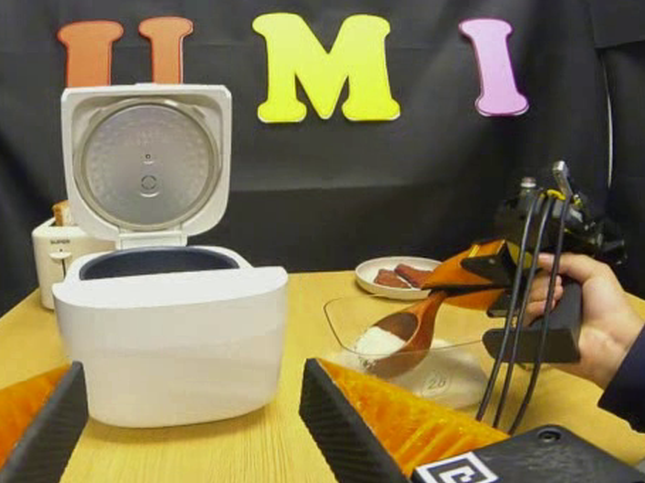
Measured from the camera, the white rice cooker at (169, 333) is 35.1 cm away.
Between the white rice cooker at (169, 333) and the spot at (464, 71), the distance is 95.3 cm.
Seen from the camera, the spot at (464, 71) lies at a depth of 98.3 cm.
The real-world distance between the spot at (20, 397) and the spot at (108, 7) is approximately 101.0 cm.
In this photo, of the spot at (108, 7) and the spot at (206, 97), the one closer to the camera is the spot at (206, 97).
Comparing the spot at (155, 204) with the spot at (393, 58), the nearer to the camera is the spot at (155, 204).
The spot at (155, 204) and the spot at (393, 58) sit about 68.9 cm from each other.
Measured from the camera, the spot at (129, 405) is 36.7 cm away.
